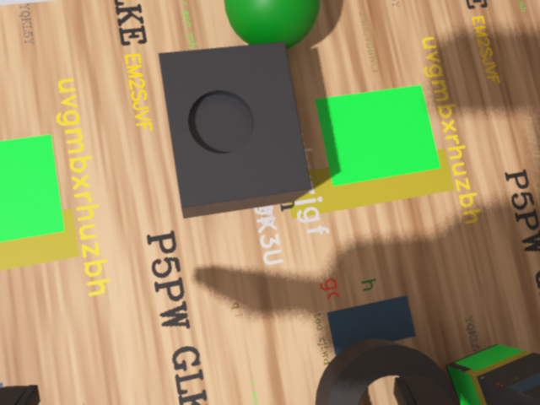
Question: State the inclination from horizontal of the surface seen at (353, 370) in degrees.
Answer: 0 deg

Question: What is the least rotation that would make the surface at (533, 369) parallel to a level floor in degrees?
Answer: 90 deg

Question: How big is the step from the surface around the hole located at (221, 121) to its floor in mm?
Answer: 5 mm

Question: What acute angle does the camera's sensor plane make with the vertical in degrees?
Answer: 78 deg

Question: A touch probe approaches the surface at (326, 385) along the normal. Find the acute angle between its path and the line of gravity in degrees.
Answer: 90 deg

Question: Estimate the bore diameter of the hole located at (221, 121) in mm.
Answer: 25 mm

